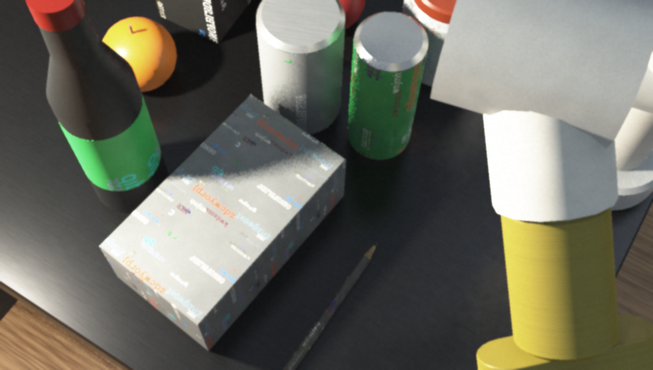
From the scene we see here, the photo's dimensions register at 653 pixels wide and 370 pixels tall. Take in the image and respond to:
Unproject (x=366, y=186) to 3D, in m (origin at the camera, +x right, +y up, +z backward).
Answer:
(0.033, -0.002, -0.667)

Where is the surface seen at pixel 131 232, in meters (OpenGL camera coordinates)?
(-0.140, -0.034, -0.577)

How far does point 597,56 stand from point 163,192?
367 mm

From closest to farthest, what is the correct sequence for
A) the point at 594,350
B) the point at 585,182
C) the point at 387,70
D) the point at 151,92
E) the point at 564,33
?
the point at 564,33 < the point at 585,182 < the point at 594,350 < the point at 387,70 < the point at 151,92

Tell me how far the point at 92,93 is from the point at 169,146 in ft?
0.55

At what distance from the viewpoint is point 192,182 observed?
597 millimetres

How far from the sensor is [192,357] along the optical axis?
23.58 inches

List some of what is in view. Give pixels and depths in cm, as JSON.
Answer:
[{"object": "can", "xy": [385, 83], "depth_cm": 57.6}, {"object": "bottle", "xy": [99, 107], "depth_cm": 52.5}]

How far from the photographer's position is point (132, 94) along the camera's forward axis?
1.774 feet

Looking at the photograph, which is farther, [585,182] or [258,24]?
[258,24]

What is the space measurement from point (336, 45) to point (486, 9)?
29.1 centimetres

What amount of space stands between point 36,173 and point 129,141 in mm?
145

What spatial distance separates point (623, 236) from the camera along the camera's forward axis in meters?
0.65

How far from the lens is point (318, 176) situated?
23.64 inches

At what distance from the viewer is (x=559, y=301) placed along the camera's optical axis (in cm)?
35.0

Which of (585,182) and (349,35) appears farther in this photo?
(349,35)

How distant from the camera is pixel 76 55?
49.1 cm

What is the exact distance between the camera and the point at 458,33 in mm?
316
